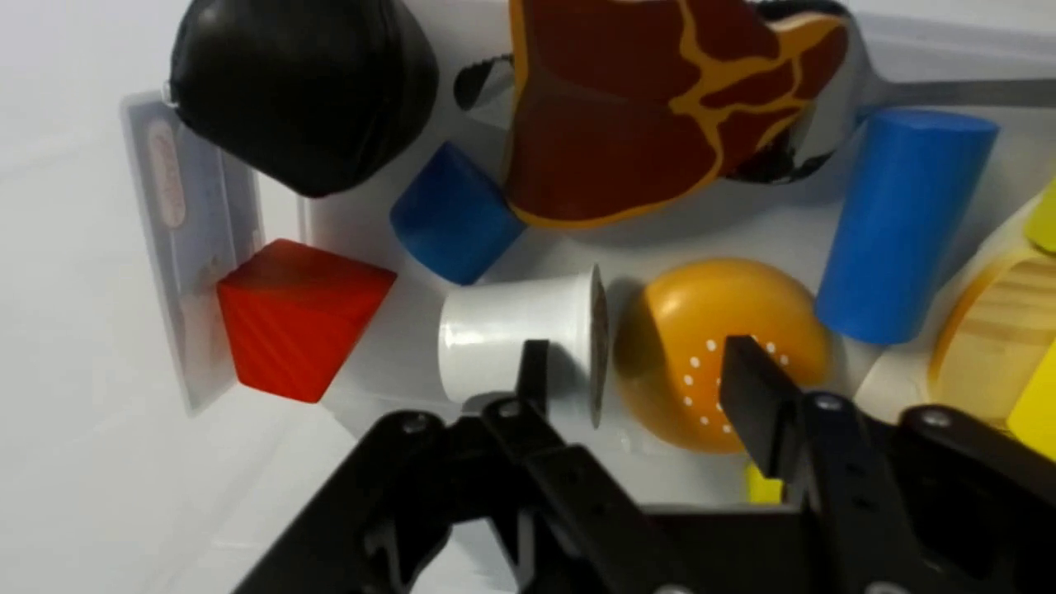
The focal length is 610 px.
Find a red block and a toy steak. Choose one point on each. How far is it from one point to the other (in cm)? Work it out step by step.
Red block: pixel (301, 322), depth ≈ 16.7 cm
Toy steak: pixel (610, 123), depth ≈ 15.8 cm
Difference in the image plane ≈ 9.9 cm
Depth difference = 16.7 - 15.8 = 0.9 cm
Total distance = √(difference in the image plane² + depth difference²) = √(9.9² + 0.9²) = 9.9 cm
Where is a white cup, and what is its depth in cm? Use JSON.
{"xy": [487, 339], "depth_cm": 16.9}
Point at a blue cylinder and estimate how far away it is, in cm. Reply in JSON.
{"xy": [902, 226], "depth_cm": 15.5}
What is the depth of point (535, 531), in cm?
10.2
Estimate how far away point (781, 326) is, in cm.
18.4
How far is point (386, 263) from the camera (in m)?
0.205
